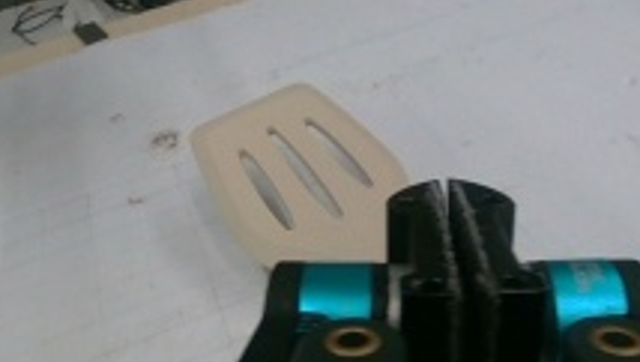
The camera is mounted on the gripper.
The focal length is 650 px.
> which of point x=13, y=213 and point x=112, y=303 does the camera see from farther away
Point x=13, y=213 sits farther back.
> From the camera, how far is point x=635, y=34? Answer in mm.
Approximately 381 mm.
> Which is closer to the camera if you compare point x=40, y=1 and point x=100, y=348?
Point x=100, y=348, it seems.
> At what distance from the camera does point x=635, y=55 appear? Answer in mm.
It's roughly 362 mm from the lens.
